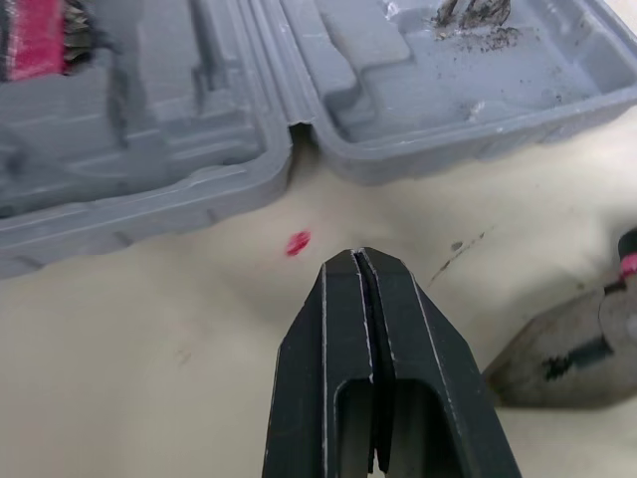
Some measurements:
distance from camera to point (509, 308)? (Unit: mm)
114
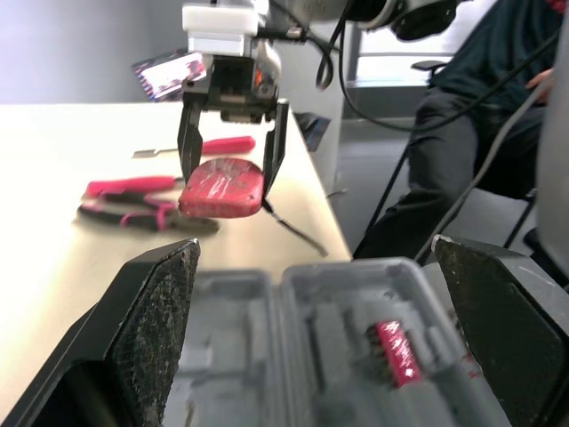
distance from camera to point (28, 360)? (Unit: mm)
232
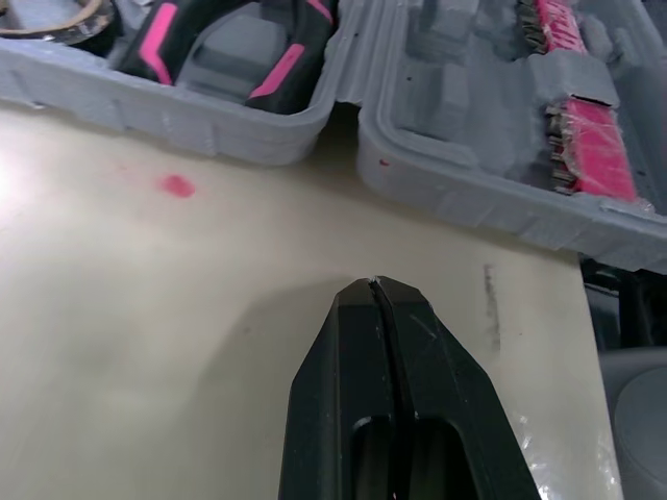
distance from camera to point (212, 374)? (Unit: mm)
90
